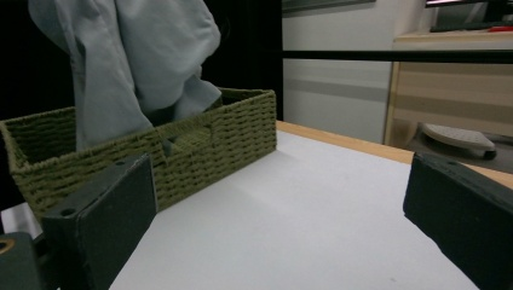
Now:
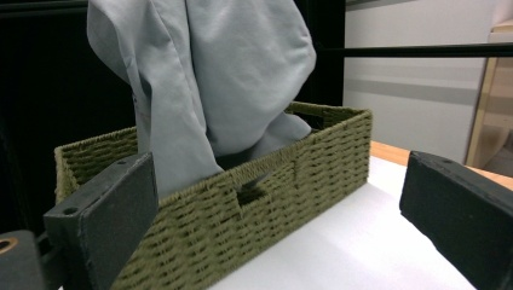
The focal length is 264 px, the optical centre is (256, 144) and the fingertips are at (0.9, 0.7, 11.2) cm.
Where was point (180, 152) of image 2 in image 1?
[110, 98]
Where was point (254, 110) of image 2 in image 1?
[170, 72]
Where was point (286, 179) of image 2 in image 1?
[203, 138]
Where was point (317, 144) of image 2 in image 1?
[228, 113]
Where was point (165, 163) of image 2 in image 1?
[98, 108]
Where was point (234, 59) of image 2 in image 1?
[152, 32]
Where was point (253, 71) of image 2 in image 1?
[168, 42]
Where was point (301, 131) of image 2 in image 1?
[213, 94]
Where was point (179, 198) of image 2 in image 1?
[115, 144]
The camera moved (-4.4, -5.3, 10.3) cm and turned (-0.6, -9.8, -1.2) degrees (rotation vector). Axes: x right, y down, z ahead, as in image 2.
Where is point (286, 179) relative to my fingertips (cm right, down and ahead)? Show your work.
In image 1: (203, 138)
Lens distortion: small
Corrected for the turn = (203, 138) rotated by (0.6, 9.8, 1.2) degrees = (249, 135)
Shift in y = 135 - 179 = -44 px
Pixels from centre = 135 - 144 = -9 px
Depth = (focal length * move down - pixels from centre * move ahead) / shift = (264 * (-5.3) - (-9) * 10.3) / (-44) = (-1399.2 - (-92.7)) / (-44) = -1306.5 / (-44) = 29.7 cm
Right of the camera = (x - centre x) * depth / focal length = (286 - 256) * 29.7 / 264 = 3.4 cm
Down from the camera = (y - centre y) * depth / focal length = (179 - 144) * 29.7 / 264 = 3.9 cm
From the fingertips = (right, down, depth) - fingertips = (3.4, 3.9, 29.7) - (0.9, 0.7, 11.2) = (2.5, 3.2, 18.5) cm
Between the fingers? no
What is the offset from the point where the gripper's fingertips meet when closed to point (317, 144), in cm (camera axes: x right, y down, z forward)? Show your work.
In image 1: (228, 113)
Lens distortion: small
Corrected for the turn = (228, 113) rotated by (0.6, 9.8, 1.2) degrees = (274, 110)
Shift in x = 274 - 317 = -43 px
Pixels from centre = 274 - 256 = 18 px
Depth = (focal length * move right - pixels from centre * move ahead) / shift = (264 * (-4.4) - 18 * 10.3) / (-43) = (-1161.6 - 185.4) / (-43) = -1347 / (-43) = 31.3 cm
Right of the camera = (x - centre x) * depth / focal length = (317 - 256) * 31.3 / 264 = 7.2 cm
Down from the camera = (y - centre y) * depth / focal length = (144 - 144) * 31.3 / 264 = 0.0 cm
From the fingertips = (right, down, depth) - fingertips = (7.2, 0.0, 31.3) - (0.9, 0.7, 11.2) = (6.3, -0.7, 20.1) cm
Between the fingers? no
